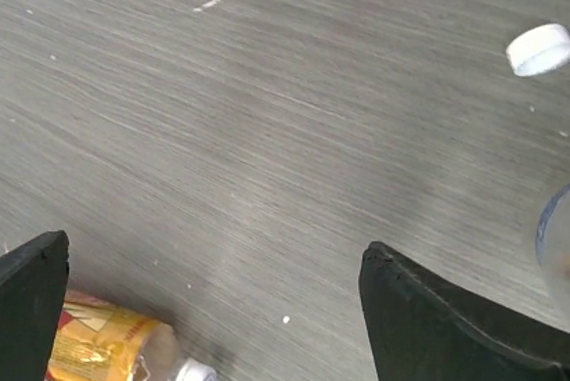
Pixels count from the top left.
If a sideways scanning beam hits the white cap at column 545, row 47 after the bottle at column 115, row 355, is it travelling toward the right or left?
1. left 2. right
2. right
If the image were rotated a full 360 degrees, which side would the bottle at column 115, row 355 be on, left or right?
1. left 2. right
1. left
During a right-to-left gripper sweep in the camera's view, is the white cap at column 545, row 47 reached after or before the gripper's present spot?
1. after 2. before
2. before
